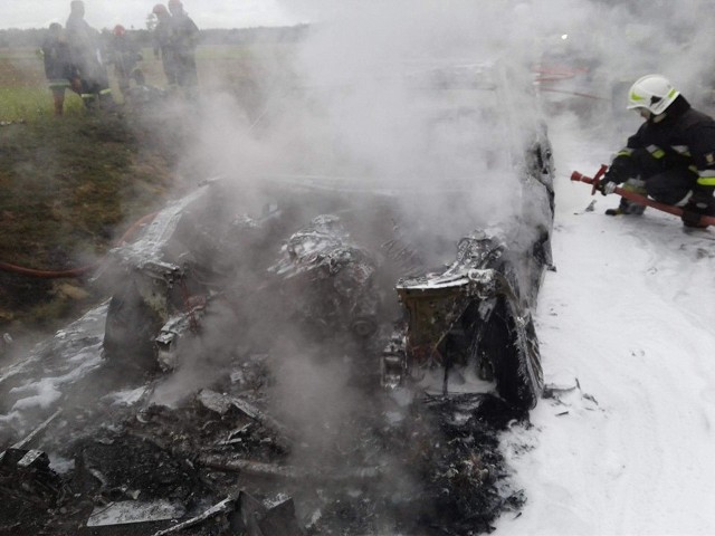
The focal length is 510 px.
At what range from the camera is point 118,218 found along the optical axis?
6781mm

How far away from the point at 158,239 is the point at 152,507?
1.74m

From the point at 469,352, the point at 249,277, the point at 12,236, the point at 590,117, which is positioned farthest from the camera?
the point at 590,117

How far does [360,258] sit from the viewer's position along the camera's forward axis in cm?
320

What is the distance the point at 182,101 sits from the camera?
9688mm

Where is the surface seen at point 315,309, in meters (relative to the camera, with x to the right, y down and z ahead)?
(-0.27, 0.27, 3.27)

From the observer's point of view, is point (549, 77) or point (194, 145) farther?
point (549, 77)

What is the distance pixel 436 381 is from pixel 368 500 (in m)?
0.87

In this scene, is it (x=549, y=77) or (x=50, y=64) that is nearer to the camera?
(x=50, y=64)

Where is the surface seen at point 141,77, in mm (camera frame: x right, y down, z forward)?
(-5059, -4458, 11984)

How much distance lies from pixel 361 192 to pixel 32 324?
350cm

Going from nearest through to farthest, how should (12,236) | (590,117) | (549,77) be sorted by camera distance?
(12,236) < (590,117) < (549,77)

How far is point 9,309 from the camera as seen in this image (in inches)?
197

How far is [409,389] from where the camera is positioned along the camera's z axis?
3219mm

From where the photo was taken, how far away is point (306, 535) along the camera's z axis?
8.39ft

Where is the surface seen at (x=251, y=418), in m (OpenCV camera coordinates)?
(-0.64, 0.92, 3.13)

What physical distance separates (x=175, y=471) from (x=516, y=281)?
235 centimetres

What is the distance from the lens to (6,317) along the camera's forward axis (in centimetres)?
490

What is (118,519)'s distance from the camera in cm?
267

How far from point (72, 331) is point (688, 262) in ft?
19.1

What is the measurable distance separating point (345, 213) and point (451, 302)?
1451 mm

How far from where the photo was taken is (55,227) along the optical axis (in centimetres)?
611

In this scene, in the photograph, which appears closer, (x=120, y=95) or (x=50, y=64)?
(x=50, y=64)
